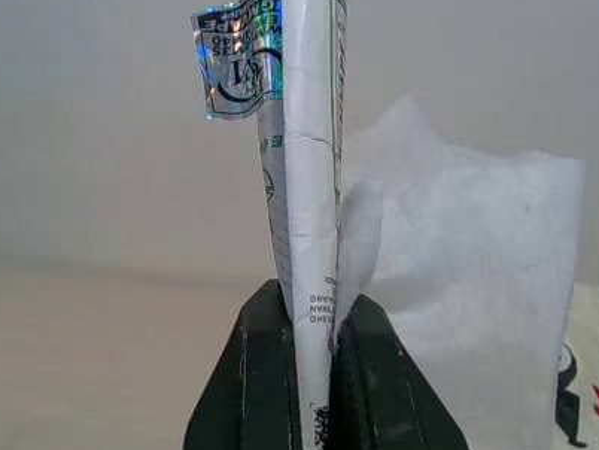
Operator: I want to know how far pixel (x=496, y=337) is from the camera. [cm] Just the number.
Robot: 12.2
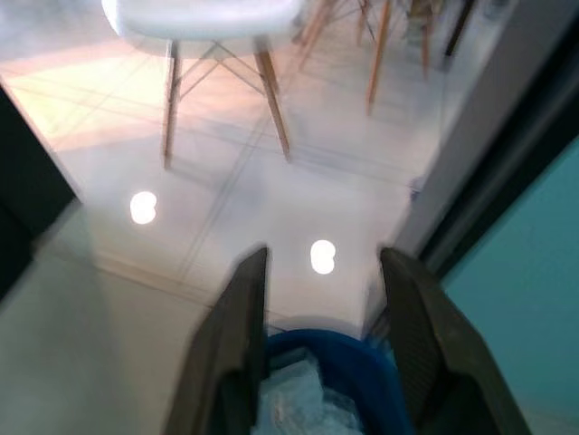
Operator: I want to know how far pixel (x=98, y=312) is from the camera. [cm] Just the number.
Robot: 81.0
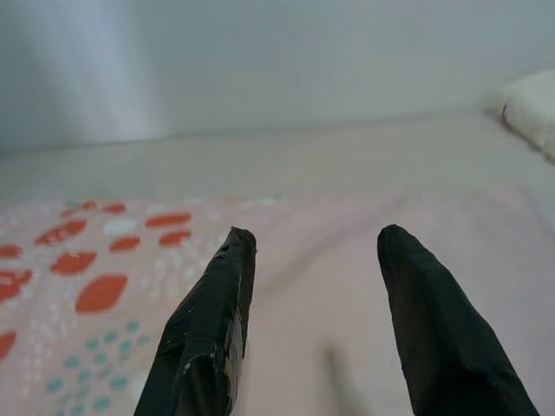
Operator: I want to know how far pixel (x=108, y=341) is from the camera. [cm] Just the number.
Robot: 21.7
